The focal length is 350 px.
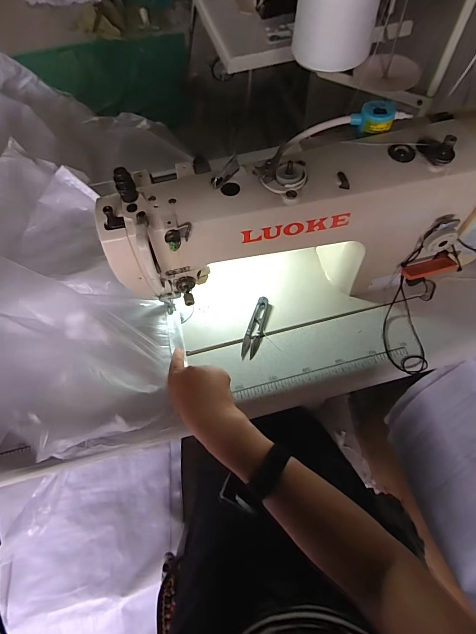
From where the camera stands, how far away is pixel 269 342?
1.773 ft

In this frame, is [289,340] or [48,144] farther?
[48,144]

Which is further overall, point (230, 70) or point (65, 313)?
point (230, 70)

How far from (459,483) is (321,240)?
1.778ft

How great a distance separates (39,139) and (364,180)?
1400 mm

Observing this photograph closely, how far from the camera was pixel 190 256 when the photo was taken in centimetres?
41.3

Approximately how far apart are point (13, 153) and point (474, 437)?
974 millimetres

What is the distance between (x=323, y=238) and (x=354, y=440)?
101.7 centimetres

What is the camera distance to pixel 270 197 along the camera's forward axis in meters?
0.381

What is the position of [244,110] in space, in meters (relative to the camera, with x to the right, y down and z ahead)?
(0.034, -1.154, 1.969)

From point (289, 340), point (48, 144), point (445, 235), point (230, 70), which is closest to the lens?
point (445, 235)

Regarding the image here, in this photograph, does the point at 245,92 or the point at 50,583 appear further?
the point at 245,92

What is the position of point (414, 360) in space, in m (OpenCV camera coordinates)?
(0.265, 0.066, 0.527)

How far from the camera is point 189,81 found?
211.2 centimetres

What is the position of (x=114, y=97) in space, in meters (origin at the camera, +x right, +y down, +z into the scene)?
(-0.807, -1.438, 2.302)

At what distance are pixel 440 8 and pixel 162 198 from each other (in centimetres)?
107.5

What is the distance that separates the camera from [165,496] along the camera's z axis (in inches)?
35.08

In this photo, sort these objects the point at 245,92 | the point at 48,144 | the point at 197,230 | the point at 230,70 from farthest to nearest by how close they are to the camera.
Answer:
1. the point at 245,92
2. the point at 48,144
3. the point at 230,70
4. the point at 197,230

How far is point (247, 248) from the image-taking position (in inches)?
16.17

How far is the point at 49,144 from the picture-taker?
135.3 cm

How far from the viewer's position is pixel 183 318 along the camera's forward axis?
1.848 ft

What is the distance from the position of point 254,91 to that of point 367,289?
1.765 m

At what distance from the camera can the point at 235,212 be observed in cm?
38.1
